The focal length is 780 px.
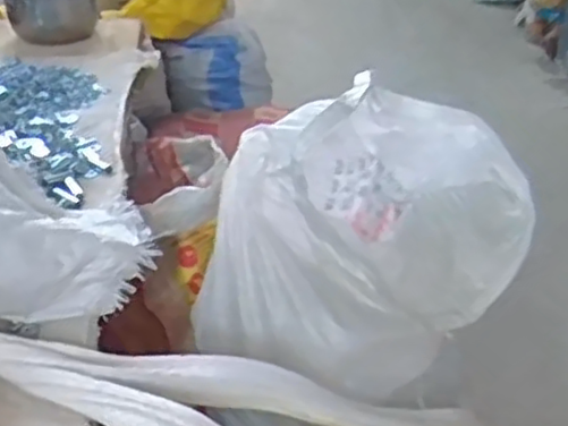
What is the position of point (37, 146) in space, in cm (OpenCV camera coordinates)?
(-28.9, -7.8, 92.6)

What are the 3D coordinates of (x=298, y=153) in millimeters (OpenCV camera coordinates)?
(15, -59, 776)

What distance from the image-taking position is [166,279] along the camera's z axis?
3.564ft

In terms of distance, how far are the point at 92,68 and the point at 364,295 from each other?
1.820 ft

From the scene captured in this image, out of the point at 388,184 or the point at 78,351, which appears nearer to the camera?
the point at 78,351

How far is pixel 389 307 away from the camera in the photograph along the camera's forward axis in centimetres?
85.8

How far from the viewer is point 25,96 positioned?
106.1cm

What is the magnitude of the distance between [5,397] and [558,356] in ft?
3.345

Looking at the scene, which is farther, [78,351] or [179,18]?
[179,18]

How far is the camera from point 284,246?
88.7 centimetres

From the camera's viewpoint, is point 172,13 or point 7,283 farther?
point 172,13

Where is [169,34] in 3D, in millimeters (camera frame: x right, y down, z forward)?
(-232, -362, 1586)

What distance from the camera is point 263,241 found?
0.867 metres

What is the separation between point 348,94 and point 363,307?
23.6cm

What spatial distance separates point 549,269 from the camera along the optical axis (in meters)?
1.443

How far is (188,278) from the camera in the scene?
3.565ft

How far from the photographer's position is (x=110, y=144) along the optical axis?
974 millimetres

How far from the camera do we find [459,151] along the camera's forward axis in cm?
92.9

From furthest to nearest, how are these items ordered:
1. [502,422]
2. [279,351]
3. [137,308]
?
[502,422] > [137,308] > [279,351]

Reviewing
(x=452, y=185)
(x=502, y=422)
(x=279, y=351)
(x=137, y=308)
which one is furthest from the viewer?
(x=502, y=422)

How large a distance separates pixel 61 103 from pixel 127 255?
1.392 feet

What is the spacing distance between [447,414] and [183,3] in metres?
1.000

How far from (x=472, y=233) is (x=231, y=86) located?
34.79 inches
